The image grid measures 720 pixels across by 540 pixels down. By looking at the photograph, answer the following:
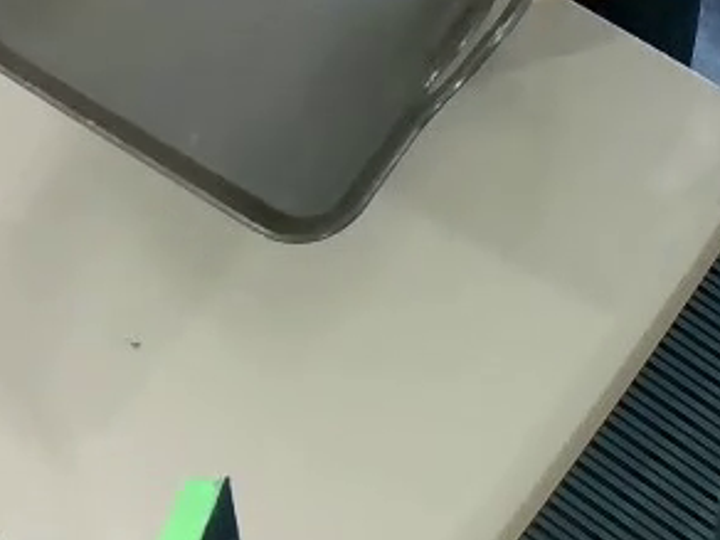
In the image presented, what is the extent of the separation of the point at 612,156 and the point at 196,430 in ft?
1.162

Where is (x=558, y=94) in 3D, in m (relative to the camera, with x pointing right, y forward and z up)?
(0.146, 0.641, 0.130)

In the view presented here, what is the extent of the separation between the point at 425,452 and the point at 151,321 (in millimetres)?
220

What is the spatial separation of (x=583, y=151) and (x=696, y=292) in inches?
5.30

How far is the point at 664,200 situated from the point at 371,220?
210 millimetres

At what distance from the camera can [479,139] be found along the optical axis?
63.9 cm

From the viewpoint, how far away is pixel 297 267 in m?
0.634

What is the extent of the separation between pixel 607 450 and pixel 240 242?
297 millimetres

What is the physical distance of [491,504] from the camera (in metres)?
0.562

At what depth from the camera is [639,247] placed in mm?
596

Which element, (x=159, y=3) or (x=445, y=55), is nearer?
(x=445, y=55)

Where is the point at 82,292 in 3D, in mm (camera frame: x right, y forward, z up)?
(-212, 658, -17)

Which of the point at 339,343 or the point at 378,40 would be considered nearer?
the point at 378,40

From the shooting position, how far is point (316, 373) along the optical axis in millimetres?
608

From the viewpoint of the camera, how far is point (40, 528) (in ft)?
1.999

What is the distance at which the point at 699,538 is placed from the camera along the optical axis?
516 mm

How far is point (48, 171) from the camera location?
697 millimetres

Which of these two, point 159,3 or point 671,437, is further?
point 671,437

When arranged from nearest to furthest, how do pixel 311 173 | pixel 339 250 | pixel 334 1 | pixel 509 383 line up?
pixel 311 173 → pixel 334 1 → pixel 509 383 → pixel 339 250

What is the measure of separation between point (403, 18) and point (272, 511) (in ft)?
1.085

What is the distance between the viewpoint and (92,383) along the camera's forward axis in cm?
63.4

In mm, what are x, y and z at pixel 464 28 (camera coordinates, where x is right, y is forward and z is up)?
(54, 458, 128)

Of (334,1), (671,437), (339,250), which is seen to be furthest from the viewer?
(339,250)
